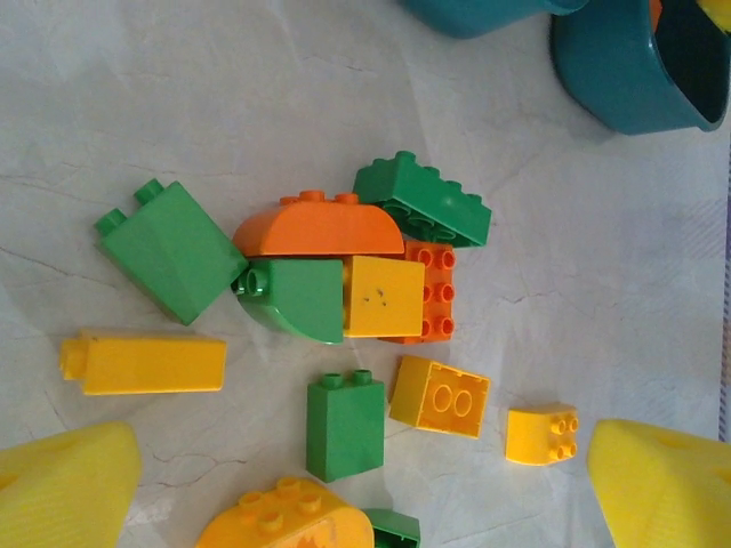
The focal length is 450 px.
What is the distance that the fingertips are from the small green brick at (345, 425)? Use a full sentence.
The straight-line distance between the gripper tips and the small green brick at (345, 425) is 10.0cm.

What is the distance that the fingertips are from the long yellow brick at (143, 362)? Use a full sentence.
The straight-line distance between the gripper tips and the long yellow brick at (143, 362) is 7.1cm.

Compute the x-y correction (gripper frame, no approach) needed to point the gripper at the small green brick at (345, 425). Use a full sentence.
The in-plane displacement from the gripper axis to the small green brick at (345, 425) amounts to 0.6cm left and 6.7cm down.

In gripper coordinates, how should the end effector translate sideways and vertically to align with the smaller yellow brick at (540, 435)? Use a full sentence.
To center the smaller yellow brick at (540, 435) on the tool axis, the gripper moves 11.2cm right and 13.8cm down.

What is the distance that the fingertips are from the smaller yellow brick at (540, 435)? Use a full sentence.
The straight-line distance between the gripper tips and the smaller yellow brick at (540, 435) is 22.4cm.

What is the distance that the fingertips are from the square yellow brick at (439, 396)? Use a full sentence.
The straight-line distance between the gripper tips and the square yellow brick at (439, 396) is 13.4cm.

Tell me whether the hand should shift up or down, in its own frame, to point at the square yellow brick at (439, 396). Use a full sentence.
For pointing at the square yellow brick at (439, 396), the required vertical shift in the tool frame is down.

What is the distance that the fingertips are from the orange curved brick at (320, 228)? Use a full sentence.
The straight-line distance between the gripper tips and the orange curved brick at (320, 228) is 8.8cm.

